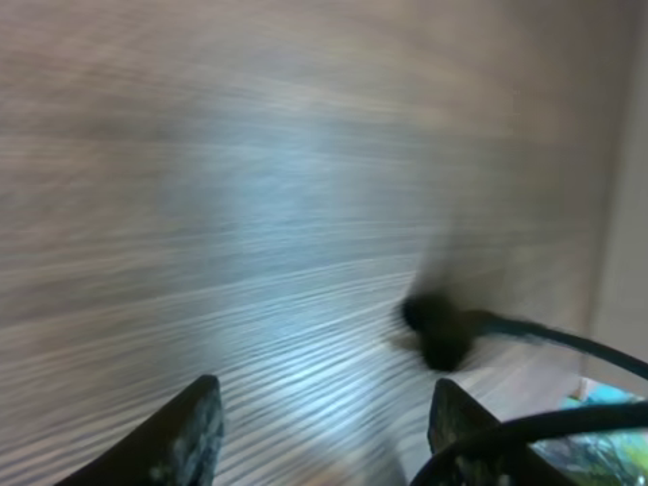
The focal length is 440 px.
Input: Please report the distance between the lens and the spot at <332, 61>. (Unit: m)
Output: 0.227 m
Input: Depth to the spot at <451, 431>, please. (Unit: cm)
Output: 7.9 cm
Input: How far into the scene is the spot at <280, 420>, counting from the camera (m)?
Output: 0.247 m
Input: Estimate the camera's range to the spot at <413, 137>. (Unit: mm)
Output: 286 mm
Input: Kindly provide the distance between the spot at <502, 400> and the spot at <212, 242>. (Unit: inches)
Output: 16.7 in
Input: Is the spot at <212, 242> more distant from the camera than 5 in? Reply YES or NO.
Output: YES
